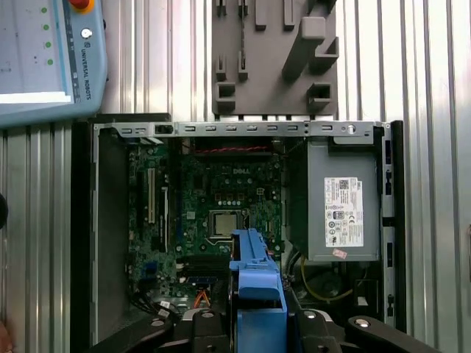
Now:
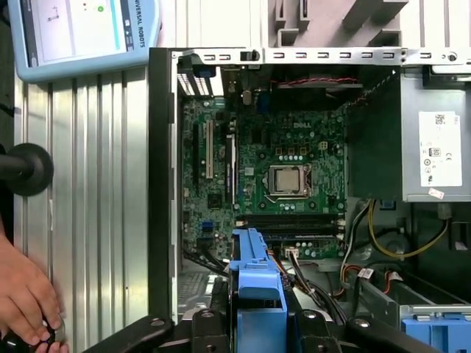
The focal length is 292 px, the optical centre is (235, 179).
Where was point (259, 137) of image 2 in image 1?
[200, 183]
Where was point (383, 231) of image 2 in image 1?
[319, 271]
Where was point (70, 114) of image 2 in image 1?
[24, 159]
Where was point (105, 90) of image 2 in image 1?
[57, 136]
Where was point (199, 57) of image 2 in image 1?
[117, 131]
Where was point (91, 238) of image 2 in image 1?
[44, 277]
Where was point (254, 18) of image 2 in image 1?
[198, 67]
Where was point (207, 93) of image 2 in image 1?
[149, 143]
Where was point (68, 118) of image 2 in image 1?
[22, 163]
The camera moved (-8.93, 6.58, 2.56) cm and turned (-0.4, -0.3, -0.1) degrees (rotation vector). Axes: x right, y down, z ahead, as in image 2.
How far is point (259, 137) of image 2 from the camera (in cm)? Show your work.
Same point in image 1: (200, 183)
Lens distortion: small
With the camera's turn undone = (200, 183) rotated by (0.4, 0.3, 0.1) degrees = (202, 181)
Disparity in x = 202 - 259 = -57 px
Pixels from centre = 202 - 235 = -33 px
Depth = (focal length * move right - pixels from centre * move ahead) / disparity = (292 * (-8.93) - (-33) * 2.56) / (-57) = (-2607.56 - (-84.48)) / (-57) = -2523.08 / (-57) = 44.3 cm
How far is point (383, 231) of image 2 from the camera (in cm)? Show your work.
Same point in image 1: (319, 271)
Lens distortion: small
With the camera's turn undone = (319, 271) rotated by (0.4, 0.3, 0.1) degrees = (320, 269)
Disparity in x = 320 - 383 = -63 px
Pixels from centre = 320 - 235 = 85 px
Depth = (focal length * move right - pixels from centre * move ahead) / disparity = (292 * (-8.93) - 85 * 2.56) / (-63) = (-2607.56 - 217.6) / (-63) = -2825.16 / (-63) = 44.8 cm
